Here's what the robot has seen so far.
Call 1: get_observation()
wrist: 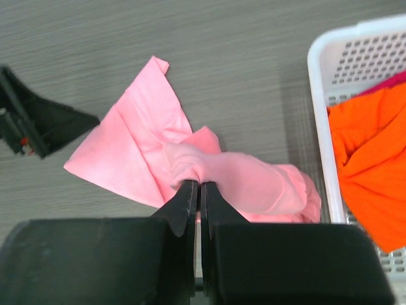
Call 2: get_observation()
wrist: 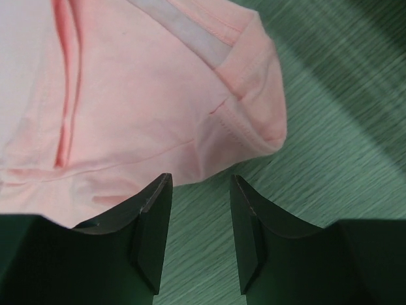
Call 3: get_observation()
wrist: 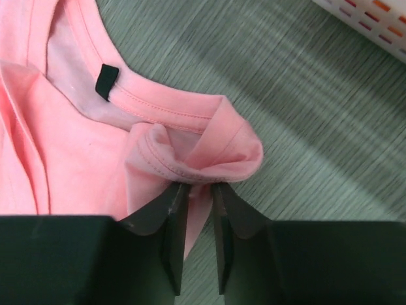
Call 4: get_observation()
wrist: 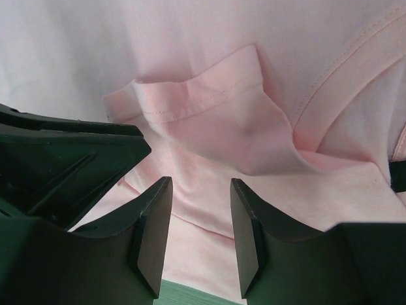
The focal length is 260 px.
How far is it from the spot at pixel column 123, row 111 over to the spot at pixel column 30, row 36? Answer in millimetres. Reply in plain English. The spot at pixel column 123, row 111 and the spot at pixel column 30, row 36 are 140 mm apart.
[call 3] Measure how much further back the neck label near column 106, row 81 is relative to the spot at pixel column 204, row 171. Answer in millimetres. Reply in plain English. Seen from the camera, the neck label near column 106, row 81 lies further off than the spot at pixel column 204, row 171 by about 24 mm.
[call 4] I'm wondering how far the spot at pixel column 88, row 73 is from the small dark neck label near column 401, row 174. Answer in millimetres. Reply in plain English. The spot at pixel column 88, row 73 lies at a distance from the small dark neck label near column 401, row 174 of about 236 mm.
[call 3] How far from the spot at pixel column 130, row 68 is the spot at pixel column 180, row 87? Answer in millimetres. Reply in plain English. From the spot at pixel column 180, row 87 to the spot at pixel column 130, row 68 it is 37 mm.
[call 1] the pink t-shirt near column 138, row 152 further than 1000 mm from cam no
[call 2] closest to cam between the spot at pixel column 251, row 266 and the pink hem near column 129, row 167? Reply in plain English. Of the pink hem near column 129, row 167 and the spot at pixel column 251, row 266, the one nearer the lens is the spot at pixel column 251, row 266.
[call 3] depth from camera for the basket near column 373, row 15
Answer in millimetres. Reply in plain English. In camera coordinates, the basket near column 373, row 15 has a depth of 98 mm.
